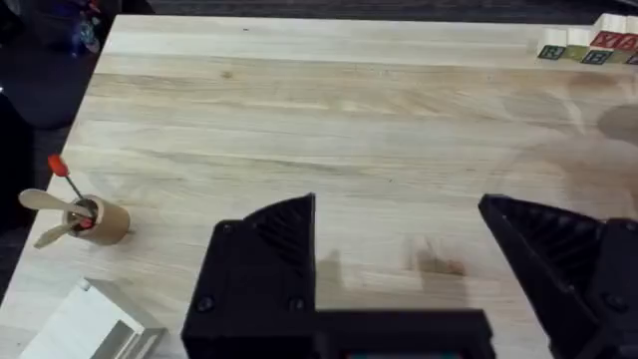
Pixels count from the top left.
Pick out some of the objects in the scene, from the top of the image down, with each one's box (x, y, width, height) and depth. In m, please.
wooden letter block: [590, 14, 37, 35], 0.499 m
wooden letter block: [562, 28, 29, 34], 0.534 m
wooden letter block: [537, 29, 30, 31], 0.541 m
wooden letter block: [581, 47, 32, 18], 0.540 m
red handled screwdriver: [48, 155, 36, 44], 0.450 m
wooden spoon: [19, 188, 74, 29], 0.456 m
wooden cup: [63, 194, 68, 51], 0.504 m
wooden spoon: [34, 218, 49, 31], 0.450 m
wooden letter block: [19, 278, 146, 81], 0.436 m

